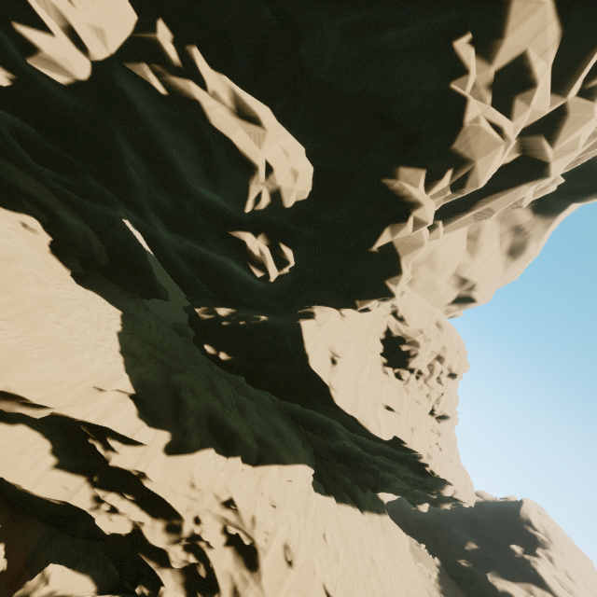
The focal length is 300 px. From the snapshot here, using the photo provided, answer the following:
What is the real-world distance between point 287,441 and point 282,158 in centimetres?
1524

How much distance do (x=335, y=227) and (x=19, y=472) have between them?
47.9 ft

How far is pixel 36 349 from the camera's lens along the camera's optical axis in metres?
9.49

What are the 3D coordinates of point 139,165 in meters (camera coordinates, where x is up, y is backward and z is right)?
(5.92, -13.30, -7.08)

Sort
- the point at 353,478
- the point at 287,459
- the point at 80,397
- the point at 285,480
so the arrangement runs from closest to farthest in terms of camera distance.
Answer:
the point at 80,397 < the point at 285,480 < the point at 287,459 < the point at 353,478

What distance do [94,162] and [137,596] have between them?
17123 mm

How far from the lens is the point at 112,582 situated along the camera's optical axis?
11.2m

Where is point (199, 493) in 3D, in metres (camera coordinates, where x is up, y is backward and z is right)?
(-7.61, -11.62, -3.87)

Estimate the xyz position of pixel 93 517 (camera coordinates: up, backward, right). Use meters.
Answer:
(-7.63, -10.41, -7.14)

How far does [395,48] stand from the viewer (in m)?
11.6

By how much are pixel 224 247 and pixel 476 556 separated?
6758cm

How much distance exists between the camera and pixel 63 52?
9.02 meters

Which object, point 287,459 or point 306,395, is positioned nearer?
point 306,395

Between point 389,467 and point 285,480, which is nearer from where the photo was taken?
point 285,480

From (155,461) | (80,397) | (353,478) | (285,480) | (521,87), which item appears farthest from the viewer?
(353,478)

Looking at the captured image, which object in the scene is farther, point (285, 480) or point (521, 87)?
point (285, 480)

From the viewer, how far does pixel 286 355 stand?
13.8 meters

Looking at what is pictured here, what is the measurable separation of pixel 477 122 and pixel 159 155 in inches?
500

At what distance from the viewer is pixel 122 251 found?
17781 mm

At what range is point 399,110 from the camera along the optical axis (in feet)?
40.6

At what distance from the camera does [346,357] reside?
45.3 feet

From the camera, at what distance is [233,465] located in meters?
13.2

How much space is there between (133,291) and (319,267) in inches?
436
